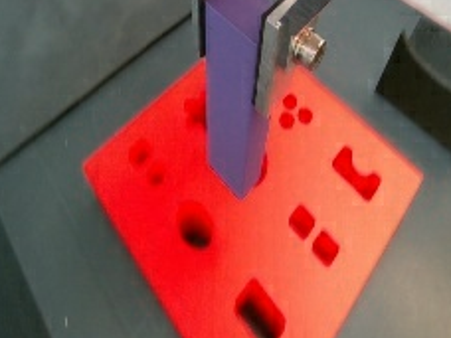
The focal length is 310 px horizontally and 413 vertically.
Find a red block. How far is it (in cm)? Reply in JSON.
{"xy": [262, 285], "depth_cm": 24.2}
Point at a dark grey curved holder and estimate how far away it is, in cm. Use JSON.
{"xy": [432, 76], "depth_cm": 33.6}
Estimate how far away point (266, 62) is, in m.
0.120
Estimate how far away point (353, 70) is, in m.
0.416
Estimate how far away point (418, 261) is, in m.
0.301
